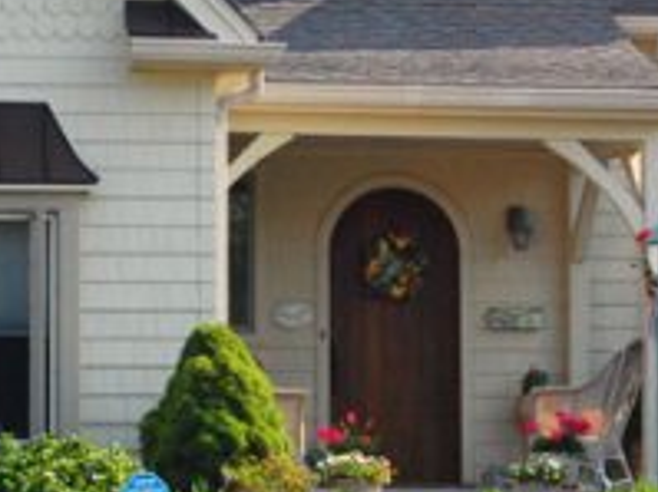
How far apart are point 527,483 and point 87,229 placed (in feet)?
12.5

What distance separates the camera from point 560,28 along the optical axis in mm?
20628

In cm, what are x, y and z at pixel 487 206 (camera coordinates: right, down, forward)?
(132, -33, 2176)

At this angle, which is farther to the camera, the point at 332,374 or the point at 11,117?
the point at 332,374

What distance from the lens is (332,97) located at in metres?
19.2

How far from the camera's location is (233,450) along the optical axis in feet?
55.2

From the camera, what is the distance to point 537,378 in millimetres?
21390

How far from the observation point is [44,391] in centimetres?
1824

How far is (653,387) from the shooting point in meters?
18.8

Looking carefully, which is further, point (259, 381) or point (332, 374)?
point (332, 374)

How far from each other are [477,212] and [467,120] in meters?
2.27

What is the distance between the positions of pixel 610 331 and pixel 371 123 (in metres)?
3.33

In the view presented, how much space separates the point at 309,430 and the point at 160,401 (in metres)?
3.29

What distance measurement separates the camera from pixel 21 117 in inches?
726

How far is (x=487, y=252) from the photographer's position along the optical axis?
21.7 m

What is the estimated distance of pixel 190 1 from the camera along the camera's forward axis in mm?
18223

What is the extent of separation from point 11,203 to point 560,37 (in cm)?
479

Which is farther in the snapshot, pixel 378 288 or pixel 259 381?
pixel 378 288

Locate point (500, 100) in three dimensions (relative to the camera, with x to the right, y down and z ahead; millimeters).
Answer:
(1275, -1082, 19365)

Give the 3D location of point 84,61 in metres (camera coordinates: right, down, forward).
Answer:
(-1.75, -1.33, 18.53)

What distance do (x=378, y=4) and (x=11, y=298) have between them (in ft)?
13.8
